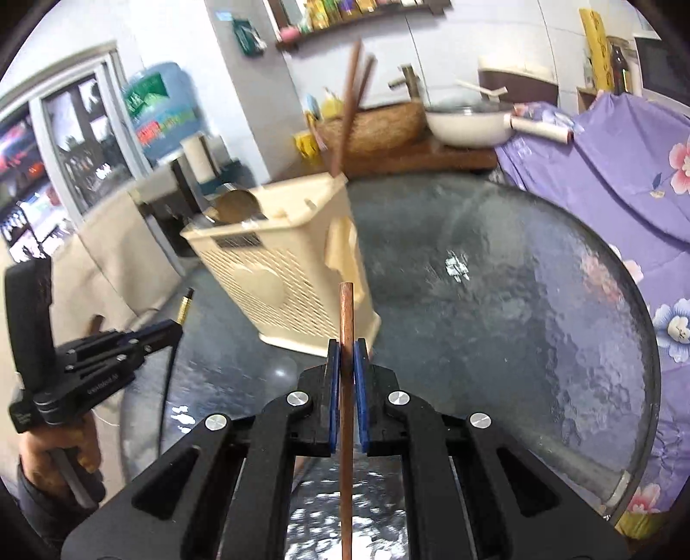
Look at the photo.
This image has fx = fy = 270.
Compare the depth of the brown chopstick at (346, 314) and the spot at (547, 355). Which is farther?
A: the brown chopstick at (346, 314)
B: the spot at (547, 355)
B
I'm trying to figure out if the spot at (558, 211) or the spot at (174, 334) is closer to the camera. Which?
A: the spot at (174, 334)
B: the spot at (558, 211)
A
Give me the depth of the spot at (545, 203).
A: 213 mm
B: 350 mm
B
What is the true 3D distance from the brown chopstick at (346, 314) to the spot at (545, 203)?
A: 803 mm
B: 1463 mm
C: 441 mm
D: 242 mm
C
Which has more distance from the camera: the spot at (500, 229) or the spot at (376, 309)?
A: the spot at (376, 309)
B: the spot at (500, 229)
B
